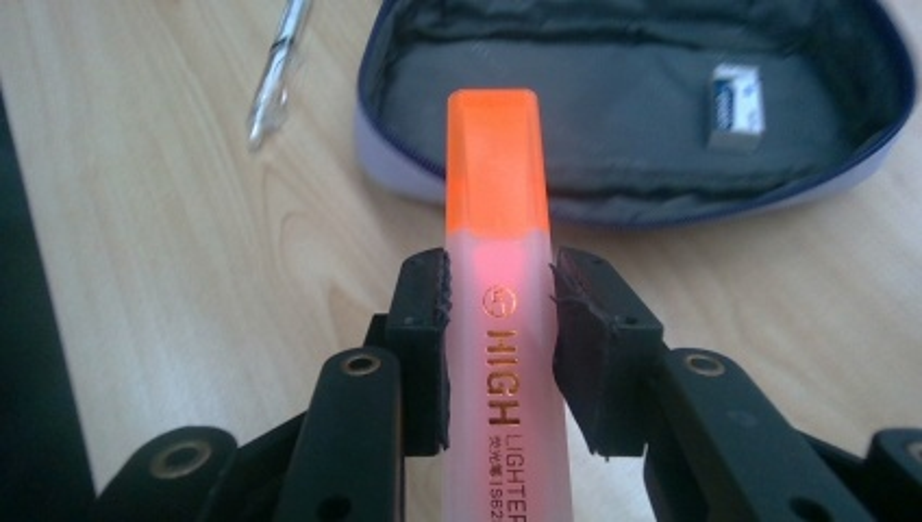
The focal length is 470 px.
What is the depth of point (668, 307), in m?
0.183
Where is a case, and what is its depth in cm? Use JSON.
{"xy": [618, 59], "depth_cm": 22.7}
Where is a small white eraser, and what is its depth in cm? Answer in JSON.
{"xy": [738, 116], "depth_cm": 19.5}
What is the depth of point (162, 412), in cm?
17.1
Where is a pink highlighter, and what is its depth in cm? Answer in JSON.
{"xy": [507, 462], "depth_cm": 8.3}
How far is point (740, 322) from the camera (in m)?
0.179
